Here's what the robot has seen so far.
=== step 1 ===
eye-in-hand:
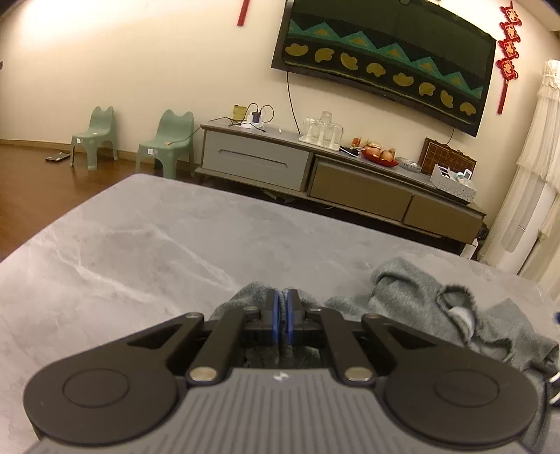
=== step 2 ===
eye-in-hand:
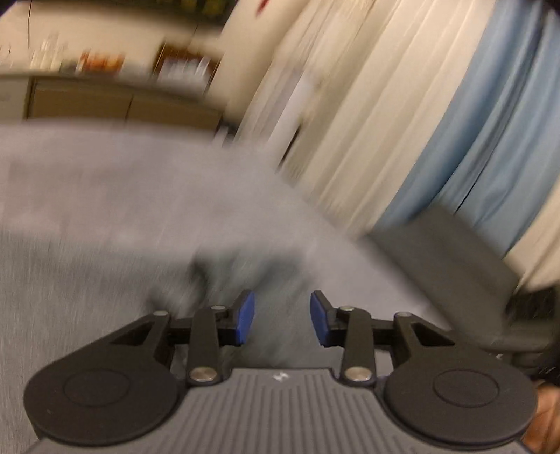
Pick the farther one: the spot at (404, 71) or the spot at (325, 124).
spot at (325, 124)

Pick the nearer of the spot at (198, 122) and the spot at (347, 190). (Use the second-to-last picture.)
spot at (347, 190)

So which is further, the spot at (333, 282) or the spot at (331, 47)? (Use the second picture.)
spot at (331, 47)

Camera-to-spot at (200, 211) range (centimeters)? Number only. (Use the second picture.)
33

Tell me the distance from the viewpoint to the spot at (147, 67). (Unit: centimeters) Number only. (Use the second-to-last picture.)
138

